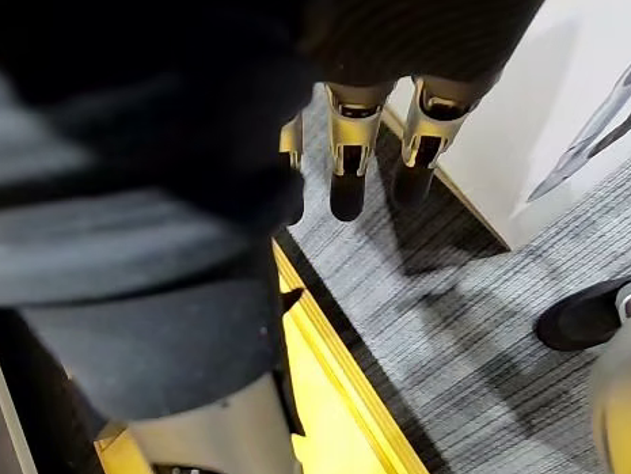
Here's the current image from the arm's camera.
Prompt: Depth to the point at [225, 455], please. Report lengths in cm.
Response: 7.1 centimetres.

Prompt: For this image, determine the depth of the point at [533, 280]. Report lengths in cm.
Response: 53.3 centimetres.

Prompt: What's the depth to the point at [148, 201]? Report lengths in cm.
Response: 5.8 centimetres.

